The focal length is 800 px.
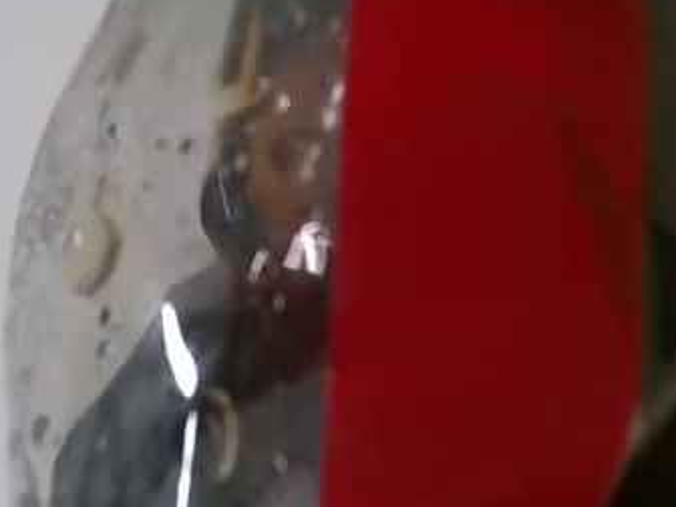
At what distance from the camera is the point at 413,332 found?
0.136 metres

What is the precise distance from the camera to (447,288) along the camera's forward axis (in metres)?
0.141

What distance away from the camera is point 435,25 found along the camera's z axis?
0.540 ft

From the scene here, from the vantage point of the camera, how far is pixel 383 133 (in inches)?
5.99

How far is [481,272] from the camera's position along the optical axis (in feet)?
0.470

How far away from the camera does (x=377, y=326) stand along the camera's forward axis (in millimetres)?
135

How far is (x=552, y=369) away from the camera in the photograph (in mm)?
141

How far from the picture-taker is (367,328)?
0.441 ft
